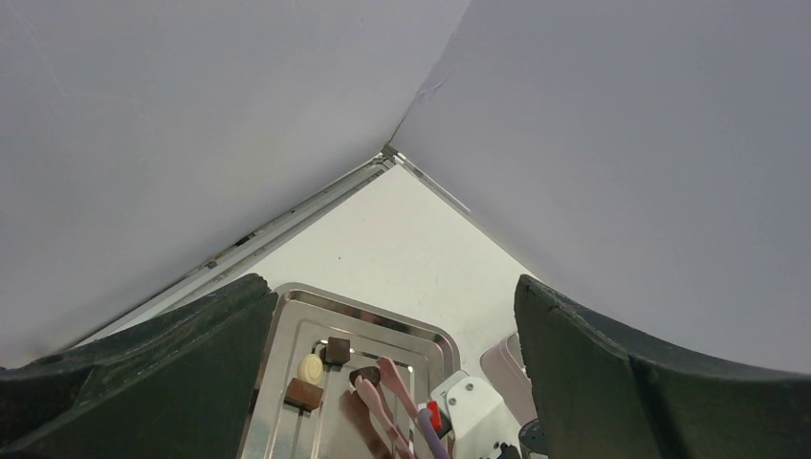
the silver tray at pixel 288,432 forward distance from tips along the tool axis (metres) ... 0.02
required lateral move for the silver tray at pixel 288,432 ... left
